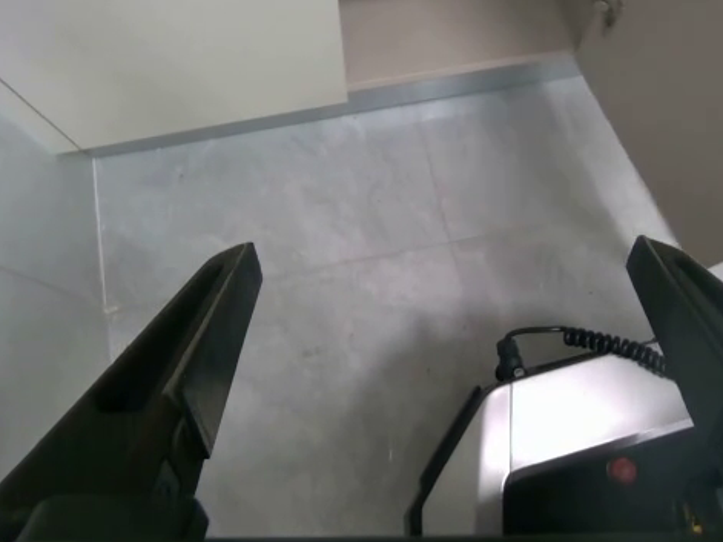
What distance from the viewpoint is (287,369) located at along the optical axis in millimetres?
784

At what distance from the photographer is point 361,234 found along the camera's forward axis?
838mm

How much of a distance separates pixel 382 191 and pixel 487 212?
0.18 metres

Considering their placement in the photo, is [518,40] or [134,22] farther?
[518,40]

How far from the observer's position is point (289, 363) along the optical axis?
786mm

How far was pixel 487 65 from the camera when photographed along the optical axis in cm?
78.7

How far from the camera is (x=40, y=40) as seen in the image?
23.06 inches

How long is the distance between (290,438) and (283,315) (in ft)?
0.61

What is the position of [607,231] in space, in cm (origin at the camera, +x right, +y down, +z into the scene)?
(42.4, -6.9, 82.8)

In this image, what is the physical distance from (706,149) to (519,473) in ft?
1.50

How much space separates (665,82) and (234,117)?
23.99 inches

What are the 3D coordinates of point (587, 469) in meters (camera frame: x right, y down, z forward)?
(0.236, 0.208, 0.499)

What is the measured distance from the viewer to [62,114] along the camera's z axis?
710 millimetres

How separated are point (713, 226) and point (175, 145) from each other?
0.83 metres

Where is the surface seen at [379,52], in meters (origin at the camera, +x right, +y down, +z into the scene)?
(0.030, -0.340, 0.787)

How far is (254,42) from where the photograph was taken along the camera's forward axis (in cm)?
64.0

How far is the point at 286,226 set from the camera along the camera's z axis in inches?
33.33

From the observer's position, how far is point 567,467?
49.5 centimetres

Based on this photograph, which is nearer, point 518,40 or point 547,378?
point 547,378

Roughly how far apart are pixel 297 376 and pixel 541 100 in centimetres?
65.0
